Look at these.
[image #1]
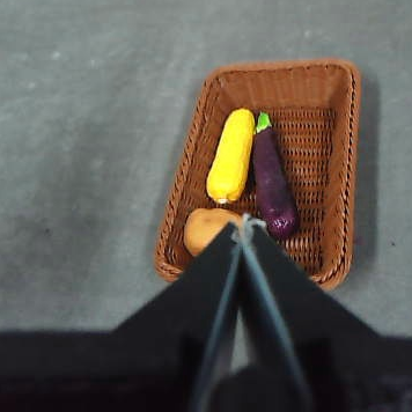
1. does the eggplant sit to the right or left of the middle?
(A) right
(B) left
A
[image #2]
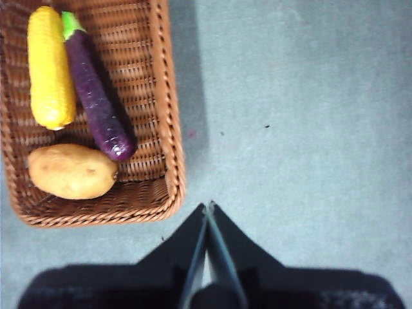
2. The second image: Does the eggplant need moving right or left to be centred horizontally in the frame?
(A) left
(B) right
B
